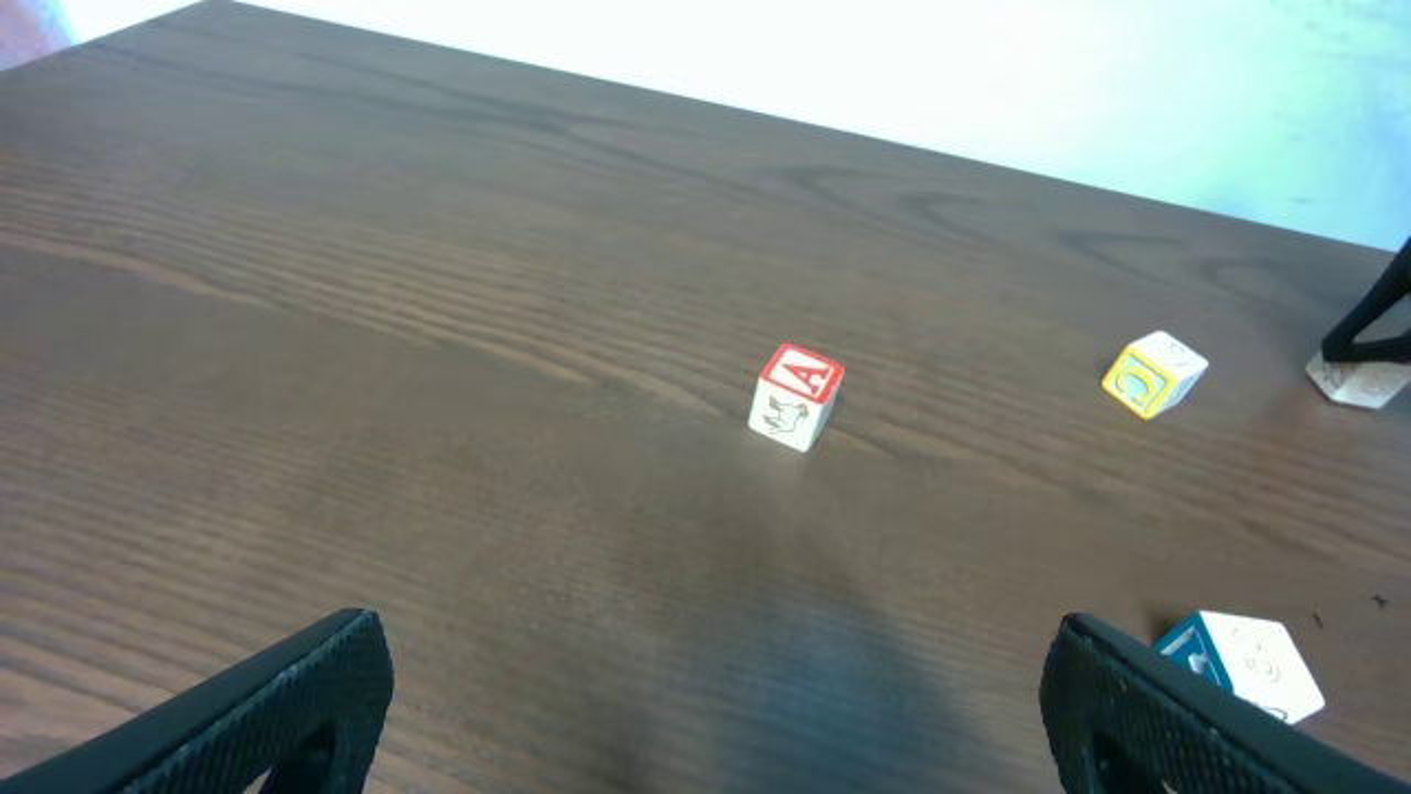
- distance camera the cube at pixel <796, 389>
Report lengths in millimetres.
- Approx. 305 mm
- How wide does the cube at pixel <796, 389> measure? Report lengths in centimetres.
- Approx. 3.3 cm
